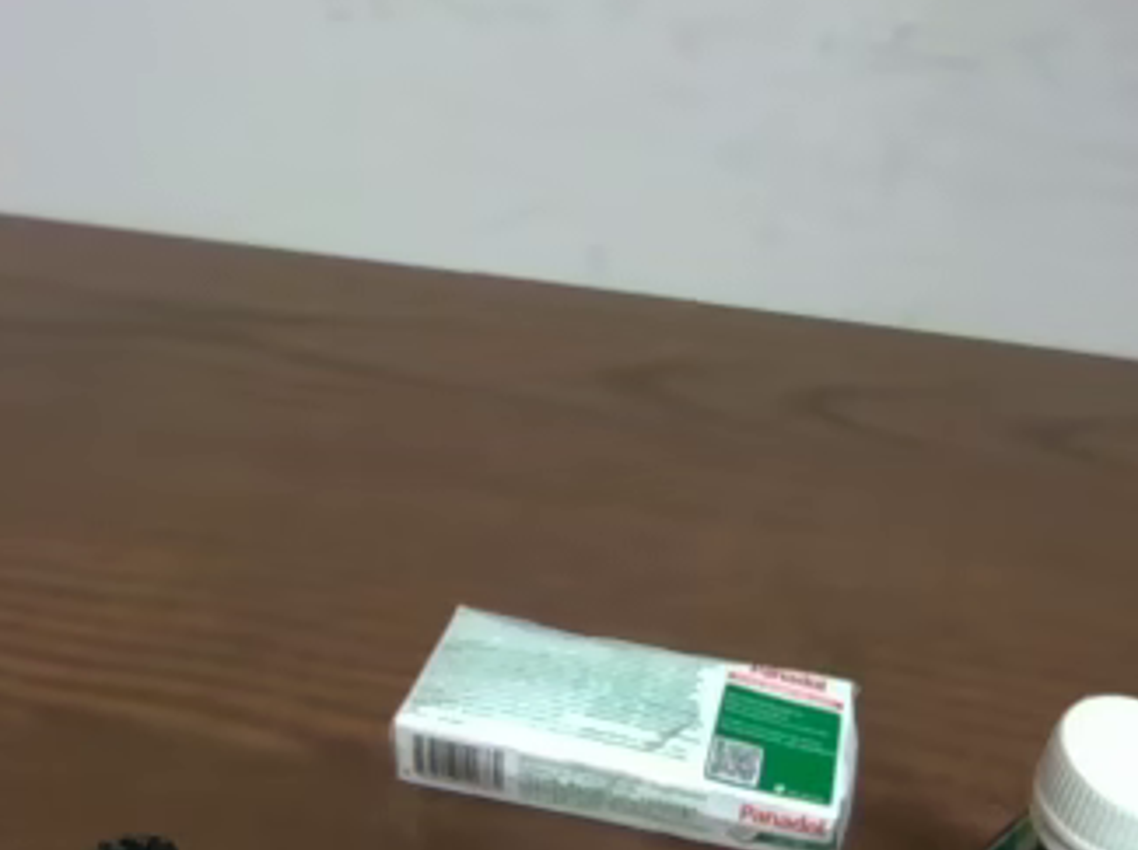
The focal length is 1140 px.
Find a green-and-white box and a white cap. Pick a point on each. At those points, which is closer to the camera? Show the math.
Green-and-white box: at (607, 729), depth ≈ 30.5 cm
White cap: at (1129, 785), depth ≈ 19.5 cm
Compare the depths: 19.5 < 30.5
Closer: white cap
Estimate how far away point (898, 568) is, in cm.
43.4
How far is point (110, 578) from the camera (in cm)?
37.5
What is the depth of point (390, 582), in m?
0.392
